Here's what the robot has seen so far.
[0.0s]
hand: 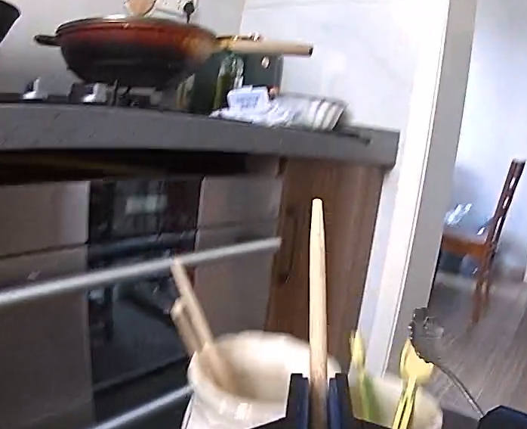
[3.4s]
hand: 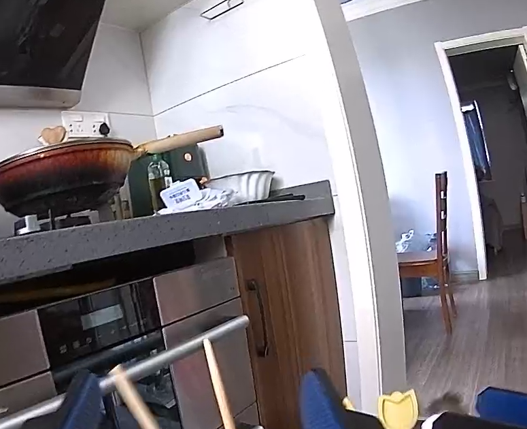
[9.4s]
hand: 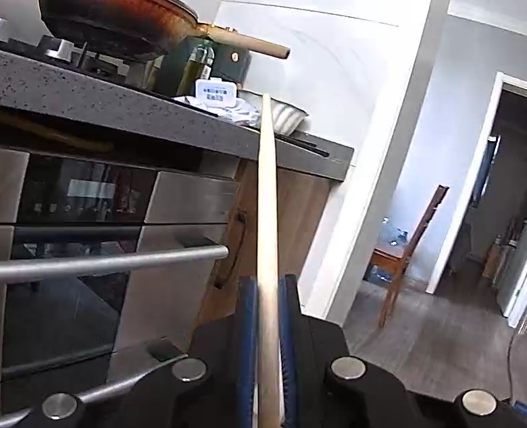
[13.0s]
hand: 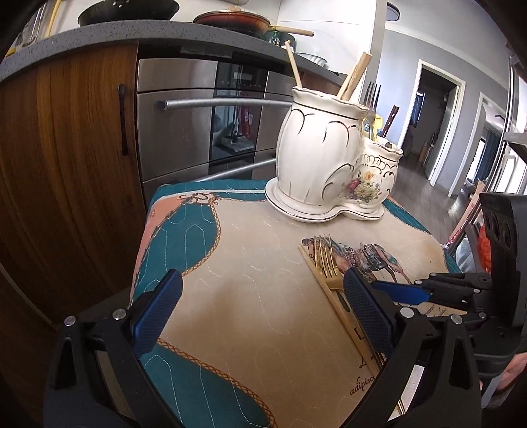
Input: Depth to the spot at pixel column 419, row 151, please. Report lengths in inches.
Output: 144.8 in.
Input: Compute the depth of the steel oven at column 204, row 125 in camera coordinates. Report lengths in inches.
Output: 18.6 in.
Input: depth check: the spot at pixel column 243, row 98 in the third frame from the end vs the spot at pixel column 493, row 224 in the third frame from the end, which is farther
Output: The spot at pixel column 493, row 224 in the third frame from the end.
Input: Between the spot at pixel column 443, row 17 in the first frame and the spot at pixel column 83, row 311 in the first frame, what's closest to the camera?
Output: The spot at pixel column 83, row 311 in the first frame.
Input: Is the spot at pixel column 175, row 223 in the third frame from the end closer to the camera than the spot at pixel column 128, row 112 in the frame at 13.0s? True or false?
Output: False.
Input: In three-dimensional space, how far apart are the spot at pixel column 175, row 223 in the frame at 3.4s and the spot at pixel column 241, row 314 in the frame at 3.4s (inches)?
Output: 9.4 in.
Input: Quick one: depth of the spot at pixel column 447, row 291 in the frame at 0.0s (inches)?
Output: 106.8 in.
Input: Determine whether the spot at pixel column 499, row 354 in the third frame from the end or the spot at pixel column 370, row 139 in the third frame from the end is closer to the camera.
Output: The spot at pixel column 370, row 139 in the third frame from the end.
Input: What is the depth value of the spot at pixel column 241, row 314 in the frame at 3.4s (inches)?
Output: 29.5 in.
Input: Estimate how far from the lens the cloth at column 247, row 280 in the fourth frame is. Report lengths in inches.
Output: 6.7 in.
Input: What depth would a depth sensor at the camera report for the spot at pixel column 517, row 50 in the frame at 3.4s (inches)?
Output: 127.2 in.
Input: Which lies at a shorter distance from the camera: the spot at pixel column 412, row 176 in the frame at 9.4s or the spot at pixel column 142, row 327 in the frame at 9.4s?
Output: The spot at pixel column 142, row 327 in the frame at 9.4s.
